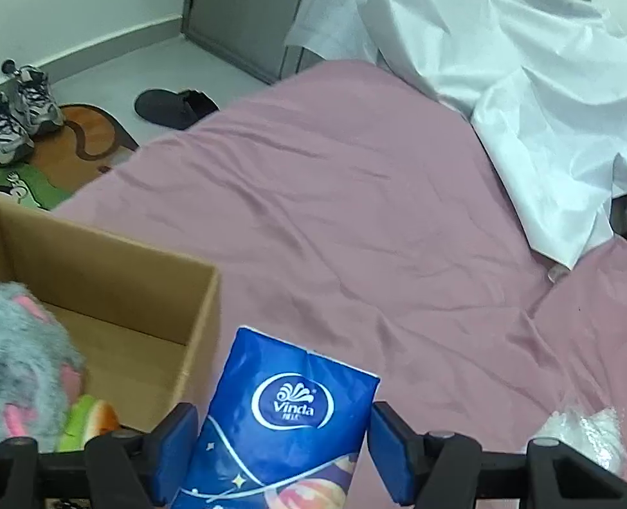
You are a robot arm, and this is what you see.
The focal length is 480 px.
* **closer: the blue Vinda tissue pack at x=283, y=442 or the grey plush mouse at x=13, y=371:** The blue Vinda tissue pack
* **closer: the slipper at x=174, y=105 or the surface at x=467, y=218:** The surface at x=467, y=218
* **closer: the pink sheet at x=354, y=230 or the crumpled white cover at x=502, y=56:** The pink sheet
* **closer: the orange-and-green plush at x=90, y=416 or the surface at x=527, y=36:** The orange-and-green plush at x=90, y=416
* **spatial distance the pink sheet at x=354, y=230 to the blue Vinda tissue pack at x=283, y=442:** 30.9cm
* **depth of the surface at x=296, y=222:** 41.8cm
